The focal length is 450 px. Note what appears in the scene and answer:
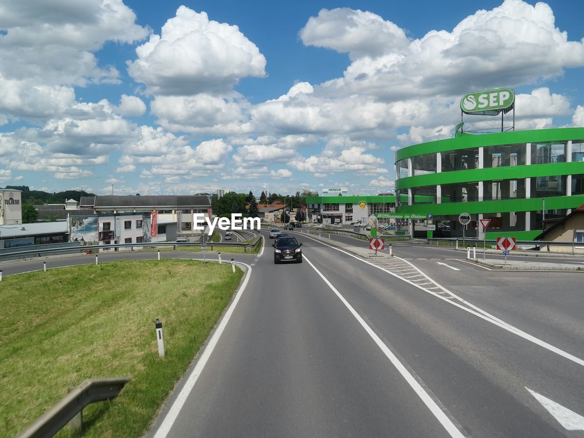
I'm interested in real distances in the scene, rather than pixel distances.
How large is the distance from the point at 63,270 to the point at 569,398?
1283 inches

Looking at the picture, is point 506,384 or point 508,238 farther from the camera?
point 508,238

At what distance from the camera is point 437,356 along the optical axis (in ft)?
27.8

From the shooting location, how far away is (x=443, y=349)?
8.98 metres

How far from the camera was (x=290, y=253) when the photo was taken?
30245mm

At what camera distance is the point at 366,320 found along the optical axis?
38.9ft

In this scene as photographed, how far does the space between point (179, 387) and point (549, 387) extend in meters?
5.58

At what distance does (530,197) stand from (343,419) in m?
59.7

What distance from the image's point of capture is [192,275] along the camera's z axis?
2518 centimetres

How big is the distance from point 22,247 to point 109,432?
1776 inches

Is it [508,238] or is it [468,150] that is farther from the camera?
[468,150]

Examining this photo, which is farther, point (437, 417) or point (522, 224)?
point (522, 224)

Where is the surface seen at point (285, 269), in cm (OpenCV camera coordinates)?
(-38, 301, 2687)

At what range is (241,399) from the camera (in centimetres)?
637

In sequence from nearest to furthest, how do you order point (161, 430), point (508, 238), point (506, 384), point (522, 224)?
point (161, 430) → point (506, 384) → point (508, 238) → point (522, 224)

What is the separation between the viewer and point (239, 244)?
44.0m

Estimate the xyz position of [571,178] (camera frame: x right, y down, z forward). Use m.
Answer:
(35.01, -5.07, 57.46)

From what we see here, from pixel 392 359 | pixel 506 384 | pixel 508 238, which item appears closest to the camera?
pixel 506 384

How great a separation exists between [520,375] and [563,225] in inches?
1594

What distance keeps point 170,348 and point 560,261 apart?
90.1 feet

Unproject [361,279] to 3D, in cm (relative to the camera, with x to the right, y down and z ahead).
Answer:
(319, 282, 2088)

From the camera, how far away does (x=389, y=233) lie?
74.9 m

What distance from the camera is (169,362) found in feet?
26.3
